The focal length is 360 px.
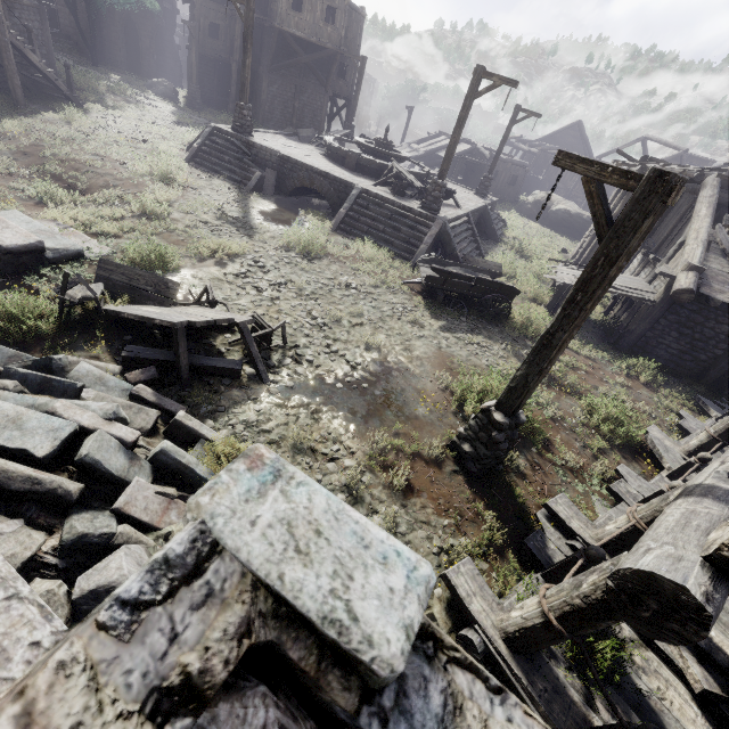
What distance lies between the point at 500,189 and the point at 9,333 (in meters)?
36.7

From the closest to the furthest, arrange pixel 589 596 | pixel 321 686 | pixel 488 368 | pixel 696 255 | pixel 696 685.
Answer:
1. pixel 321 686
2. pixel 589 596
3. pixel 696 685
4. pixel 488 368
5. pixel 696 255

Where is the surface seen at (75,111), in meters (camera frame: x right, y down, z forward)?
(-13.15, -11.54, 16.59)

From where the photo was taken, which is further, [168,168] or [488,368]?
[168,168]

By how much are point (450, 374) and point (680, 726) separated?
6.12 m

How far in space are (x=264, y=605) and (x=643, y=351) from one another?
51.0 ft

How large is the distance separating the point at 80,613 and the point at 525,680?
425cm

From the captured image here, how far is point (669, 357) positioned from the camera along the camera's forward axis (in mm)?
12391

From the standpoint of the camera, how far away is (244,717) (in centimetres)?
57

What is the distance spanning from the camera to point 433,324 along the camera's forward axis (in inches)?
412

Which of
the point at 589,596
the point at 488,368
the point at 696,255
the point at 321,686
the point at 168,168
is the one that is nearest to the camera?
the point at 321,686

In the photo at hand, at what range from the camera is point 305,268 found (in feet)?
35.9

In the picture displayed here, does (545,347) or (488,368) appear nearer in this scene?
(545,347)

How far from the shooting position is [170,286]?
7.29 meters

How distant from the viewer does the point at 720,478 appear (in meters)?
3.79

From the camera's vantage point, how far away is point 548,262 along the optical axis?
19.3 metres

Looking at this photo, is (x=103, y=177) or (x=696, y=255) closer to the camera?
(x=696, y=255)

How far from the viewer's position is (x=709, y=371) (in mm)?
11992

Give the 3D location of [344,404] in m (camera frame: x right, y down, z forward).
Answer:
(-0.37, 0.76, 6.82)

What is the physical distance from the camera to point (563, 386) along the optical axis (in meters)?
9.62

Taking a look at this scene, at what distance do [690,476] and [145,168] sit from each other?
18975mm

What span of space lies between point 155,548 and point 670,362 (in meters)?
15.4

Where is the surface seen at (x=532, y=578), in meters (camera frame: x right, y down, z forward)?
(2.27, 2.89, 4.93)
